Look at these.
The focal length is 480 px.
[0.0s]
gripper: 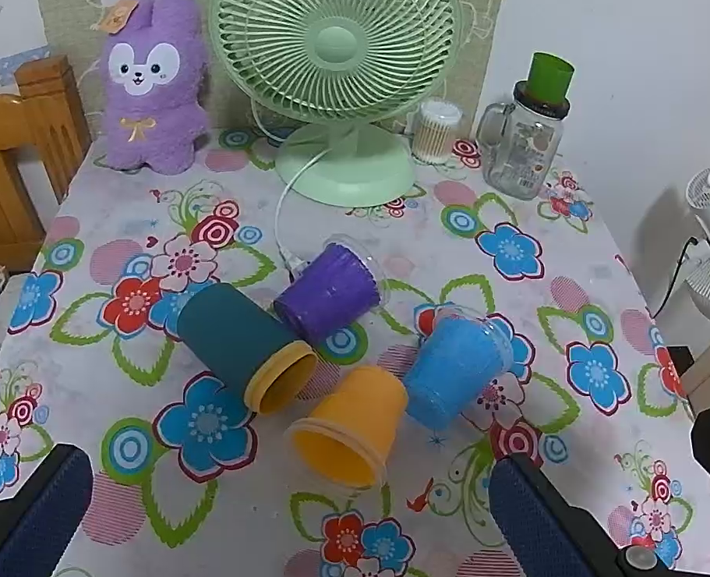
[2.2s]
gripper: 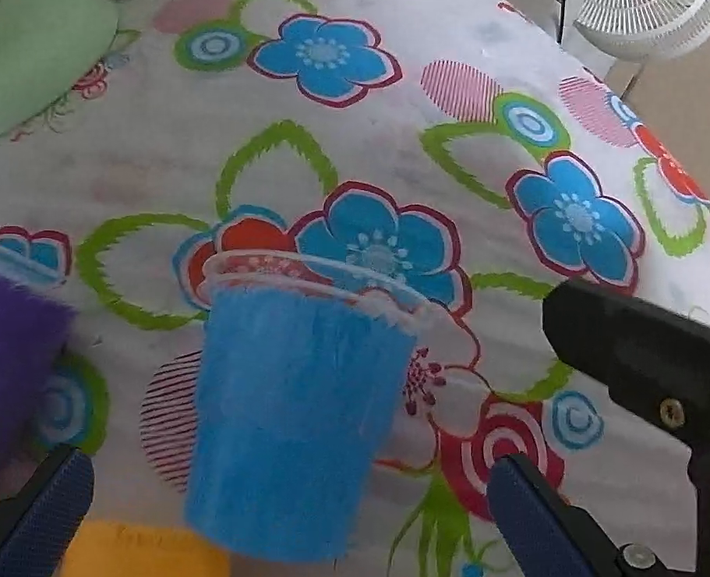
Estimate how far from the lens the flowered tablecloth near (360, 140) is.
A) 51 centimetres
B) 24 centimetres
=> B)
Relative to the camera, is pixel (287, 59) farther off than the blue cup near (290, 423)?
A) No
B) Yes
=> B)
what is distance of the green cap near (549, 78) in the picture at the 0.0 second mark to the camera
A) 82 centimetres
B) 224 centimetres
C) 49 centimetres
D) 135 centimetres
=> C)
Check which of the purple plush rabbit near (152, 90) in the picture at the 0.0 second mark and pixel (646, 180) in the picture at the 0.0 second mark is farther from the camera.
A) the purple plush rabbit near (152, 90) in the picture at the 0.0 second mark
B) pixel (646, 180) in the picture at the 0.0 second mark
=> B)
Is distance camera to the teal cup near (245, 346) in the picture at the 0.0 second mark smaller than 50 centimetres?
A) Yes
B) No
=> A)
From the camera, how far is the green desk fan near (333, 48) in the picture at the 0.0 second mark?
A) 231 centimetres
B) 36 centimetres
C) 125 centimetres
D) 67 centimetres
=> B)
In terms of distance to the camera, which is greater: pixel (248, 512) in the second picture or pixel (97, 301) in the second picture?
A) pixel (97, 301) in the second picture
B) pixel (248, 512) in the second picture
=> A)
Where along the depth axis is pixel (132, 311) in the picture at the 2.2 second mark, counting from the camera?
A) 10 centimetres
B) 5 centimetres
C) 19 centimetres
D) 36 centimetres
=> C)
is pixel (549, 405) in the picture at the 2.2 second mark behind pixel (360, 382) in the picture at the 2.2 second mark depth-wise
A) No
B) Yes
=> B)
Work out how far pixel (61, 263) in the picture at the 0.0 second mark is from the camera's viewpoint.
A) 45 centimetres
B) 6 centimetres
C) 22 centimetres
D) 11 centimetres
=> A)
